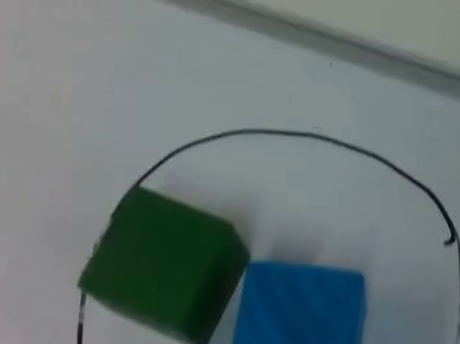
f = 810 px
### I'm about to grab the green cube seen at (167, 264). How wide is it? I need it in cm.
My estimate is 6.1 centimeters.

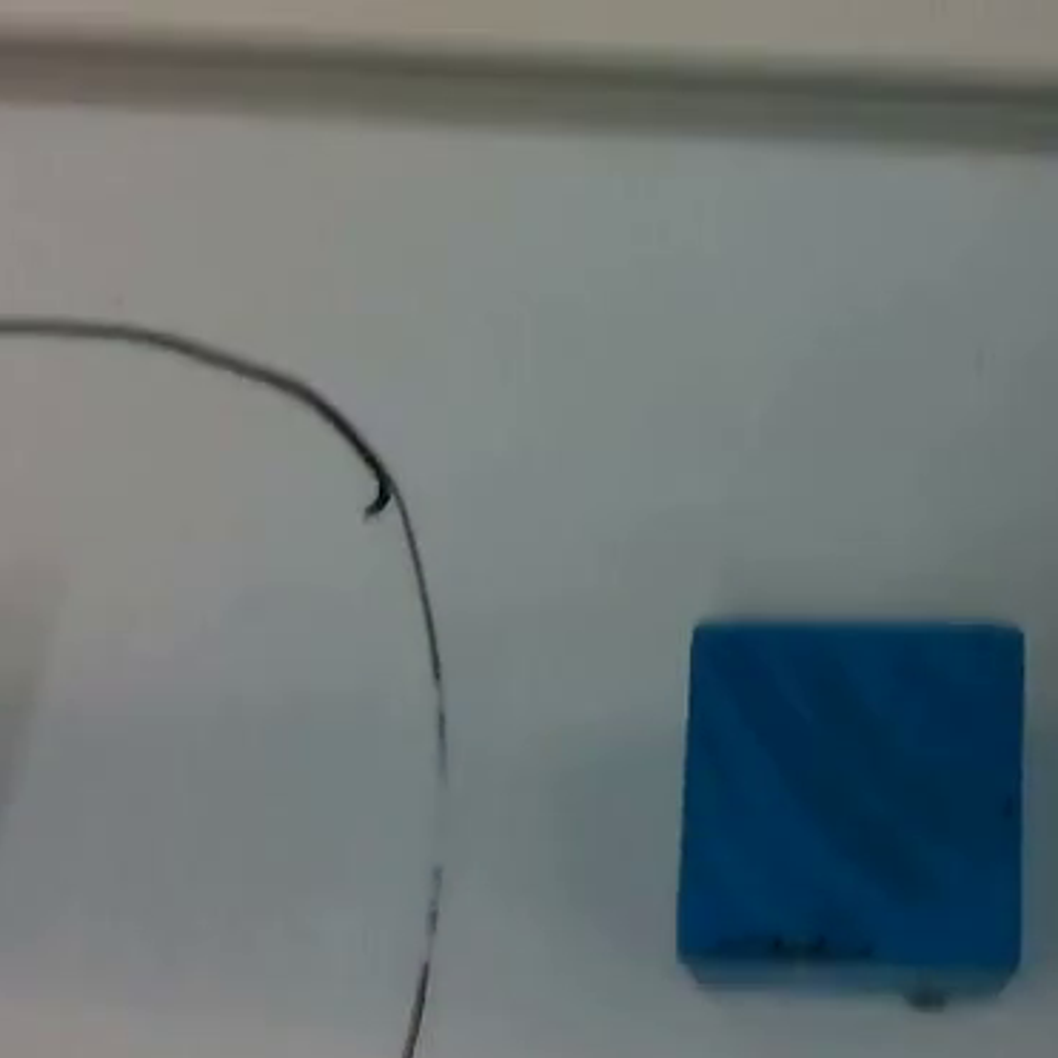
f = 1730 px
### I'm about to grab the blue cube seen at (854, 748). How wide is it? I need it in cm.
My estimate is 4.6 centimeters.

